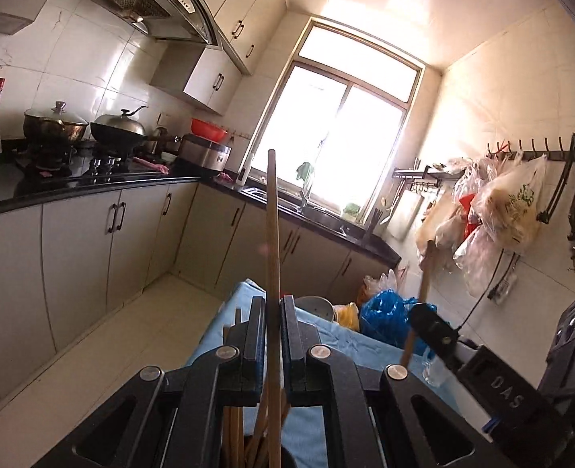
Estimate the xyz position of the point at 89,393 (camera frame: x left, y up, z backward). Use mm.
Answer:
(789, -643, -591)

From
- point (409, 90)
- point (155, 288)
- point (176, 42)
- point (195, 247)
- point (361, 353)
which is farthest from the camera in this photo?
point (409, 90)

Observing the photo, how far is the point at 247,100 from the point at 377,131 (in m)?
1.179

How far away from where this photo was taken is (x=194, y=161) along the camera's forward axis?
1493 millimetres

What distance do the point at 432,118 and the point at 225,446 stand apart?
238.8 centimetres

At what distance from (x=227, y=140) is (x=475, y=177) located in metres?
1.866

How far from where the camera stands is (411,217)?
1.550 metres

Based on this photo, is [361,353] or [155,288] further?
[155,288]

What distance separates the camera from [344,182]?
209.1 cm

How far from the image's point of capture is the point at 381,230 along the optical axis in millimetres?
1975

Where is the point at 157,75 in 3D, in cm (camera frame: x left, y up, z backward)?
(83.3, 104.7, -120.5)

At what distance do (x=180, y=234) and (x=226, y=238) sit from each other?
349 millimetres

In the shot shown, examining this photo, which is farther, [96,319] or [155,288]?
[155,288]

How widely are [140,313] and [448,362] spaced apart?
148.8 cm

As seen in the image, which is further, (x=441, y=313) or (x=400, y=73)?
(x=400, y=73)

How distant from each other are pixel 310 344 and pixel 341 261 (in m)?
1.540

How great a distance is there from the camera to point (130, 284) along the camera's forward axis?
116.7cm

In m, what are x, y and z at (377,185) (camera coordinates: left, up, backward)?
(-0.780, 0.421, -2.007)

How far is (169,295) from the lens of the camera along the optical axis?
1.472 meters

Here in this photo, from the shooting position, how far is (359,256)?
1564 mm

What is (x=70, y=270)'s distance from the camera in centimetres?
64.3

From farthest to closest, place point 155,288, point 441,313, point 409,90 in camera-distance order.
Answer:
point 409,90, point 155,288, point 441,313

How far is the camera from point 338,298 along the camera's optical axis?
1.629m
